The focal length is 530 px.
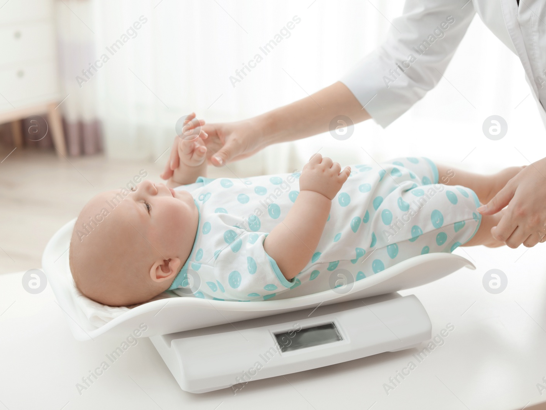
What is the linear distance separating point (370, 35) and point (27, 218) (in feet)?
4.97

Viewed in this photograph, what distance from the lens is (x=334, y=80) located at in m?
2.17

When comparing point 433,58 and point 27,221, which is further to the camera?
point 27,221

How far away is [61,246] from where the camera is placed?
2.71ft

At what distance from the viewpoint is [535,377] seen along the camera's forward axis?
0.68 meters

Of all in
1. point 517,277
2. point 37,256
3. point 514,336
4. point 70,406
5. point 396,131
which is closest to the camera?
point 70,406

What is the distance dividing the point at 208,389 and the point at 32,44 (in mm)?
2346

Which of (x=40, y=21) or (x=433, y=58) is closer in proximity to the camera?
(x=433, y=58)

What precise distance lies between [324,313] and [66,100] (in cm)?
236

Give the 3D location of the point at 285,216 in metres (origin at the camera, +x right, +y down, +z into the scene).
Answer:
(0.02, 0.02, 0.83)

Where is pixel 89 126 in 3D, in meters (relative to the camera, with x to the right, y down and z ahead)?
(-0.93, -0.40, 2.70)

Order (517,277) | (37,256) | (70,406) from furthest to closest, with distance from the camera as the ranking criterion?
1. (37,256)
2. (517,277)
3. (70,406)

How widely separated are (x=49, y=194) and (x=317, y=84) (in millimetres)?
1220

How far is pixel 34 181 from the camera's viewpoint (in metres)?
2.39

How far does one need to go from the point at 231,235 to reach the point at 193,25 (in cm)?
184

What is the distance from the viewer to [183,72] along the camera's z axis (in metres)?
2.49

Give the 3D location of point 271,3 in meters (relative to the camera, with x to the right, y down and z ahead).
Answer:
(-0.01, -0.83, 2.19)

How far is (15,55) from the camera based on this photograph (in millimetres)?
2436

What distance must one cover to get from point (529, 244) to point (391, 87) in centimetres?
44

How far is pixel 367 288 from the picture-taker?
726 mm

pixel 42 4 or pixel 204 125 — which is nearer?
pixel 204 125

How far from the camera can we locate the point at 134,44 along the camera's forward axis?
2.53 meters

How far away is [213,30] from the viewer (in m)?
2.34
